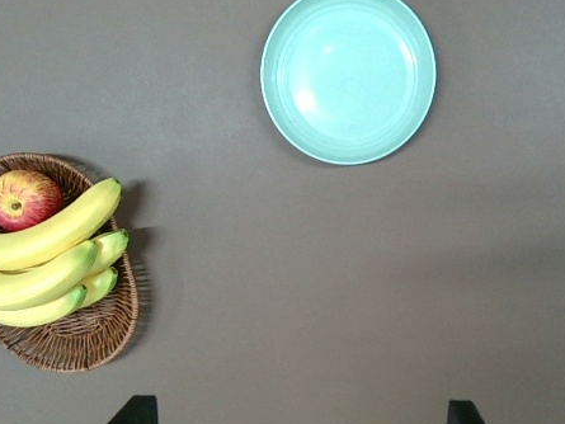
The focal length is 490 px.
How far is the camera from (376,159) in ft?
1.87

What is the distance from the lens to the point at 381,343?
0.62m

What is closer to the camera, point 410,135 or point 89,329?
point 410,135

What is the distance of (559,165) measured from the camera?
1.859 ft

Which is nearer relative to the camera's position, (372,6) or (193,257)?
(372,6)

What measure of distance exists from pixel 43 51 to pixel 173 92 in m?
0.16

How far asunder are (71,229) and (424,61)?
0.44 m

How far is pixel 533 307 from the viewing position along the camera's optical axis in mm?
591

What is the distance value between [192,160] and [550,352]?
0.52 meters

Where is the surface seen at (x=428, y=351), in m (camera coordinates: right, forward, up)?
(0.190, 0.615, -0.181)

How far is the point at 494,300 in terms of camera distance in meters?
0.60

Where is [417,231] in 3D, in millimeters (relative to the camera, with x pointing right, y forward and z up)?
(167, 598, -24)

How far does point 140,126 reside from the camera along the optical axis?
624 mm

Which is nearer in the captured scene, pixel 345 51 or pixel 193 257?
pixel 345 51

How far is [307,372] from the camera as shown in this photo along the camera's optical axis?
2.098 feet

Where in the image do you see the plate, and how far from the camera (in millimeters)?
(348, 74), 581 millimeters

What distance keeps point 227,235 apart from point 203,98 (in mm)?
168

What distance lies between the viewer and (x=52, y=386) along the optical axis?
27.06 inches
